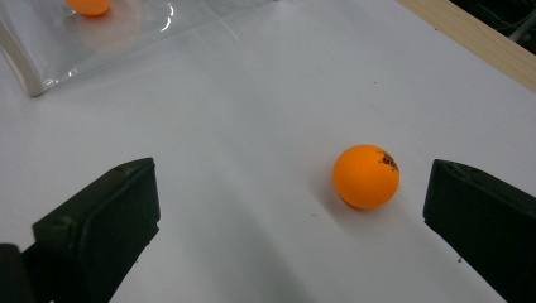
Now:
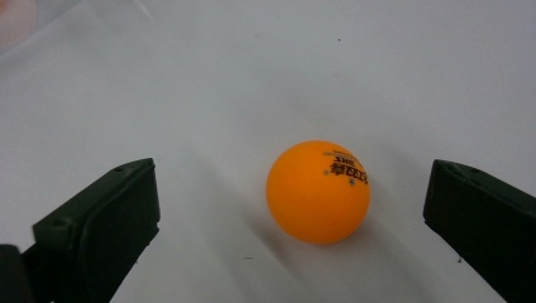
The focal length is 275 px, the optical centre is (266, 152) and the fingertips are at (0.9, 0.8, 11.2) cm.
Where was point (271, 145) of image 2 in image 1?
[329, 146]
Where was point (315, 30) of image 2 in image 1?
[358, 73]
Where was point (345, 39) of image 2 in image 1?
[379, 82]
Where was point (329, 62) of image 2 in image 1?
[368, 96]
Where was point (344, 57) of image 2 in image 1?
[378, 94]
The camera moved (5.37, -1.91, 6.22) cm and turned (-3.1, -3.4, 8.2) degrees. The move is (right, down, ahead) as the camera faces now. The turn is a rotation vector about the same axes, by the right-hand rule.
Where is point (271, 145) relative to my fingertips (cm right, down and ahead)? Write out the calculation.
Match in image 1: (329, 146)
Lens distortion: small
Without the rotation = (329, 146) rotated by (3.1, 3.4, -8.2) degrees = (344, 121)
Parallax in x = 344 - 271 = 73 px
Pixels from centre = 344 - 266 = 78 px
Depth = (focal length * move right - pixels from centre * move ahead) / parallax = (275 * 5.37 - 78 * 6.22) / 73 = (1476.75 - 485.16) / 73 = 991.59 / 73 = 13.6 cm
Right of the camera = (x - centre x) * depth / focal length = (271 - 266) * 13.6 / 275 = 0.2 cm
Down from the camera = (y - centre y) * depth / focal length = (145 - 152) * 13.6 / 275 = -0.3 cm
From the fingertips = (right, down, depth) - fingertips = (0.2, -0.3, 13.6) - (0.9, 0.8, 11.2) = (-0.7, -1.1, 2.4) cm
Between the fingers? no
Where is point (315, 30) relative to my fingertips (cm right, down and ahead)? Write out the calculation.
Match in image 1: (358, 73)
Lens distortion: small
Without the rotation = (358, 73) rotated by (3.1, 3.4, -8.2) degrees = (364, 41)
Parallax in x = 364 - 315 = 49 px
Pixels from centre = 364 - 266 = 98 px
Depth = (focal length * move right - pixels from centre * move ahead) / parallax = (275 * 5.37 - 98 * 6.22) / 49 = (1476.75 - 609.56) / 49 = 867.19 / 49 = 17.7 cm
Right of the camera = (x - centre x) * depth / focal length = (315 - 266) * 17.7 / 275 = 3.2 cm
Down from the camera = (y - centre y) * depth / focal length = (30 - 152) * 17.7 / 275 = -7.9 cm
From the fingertips = (right, down, depth) - fingertips = (3.2, -7.9, 17.7) - (0.9, 0.8, 11.2) = (2.3, -8.7, 6.5) cm
Between the fingers? no
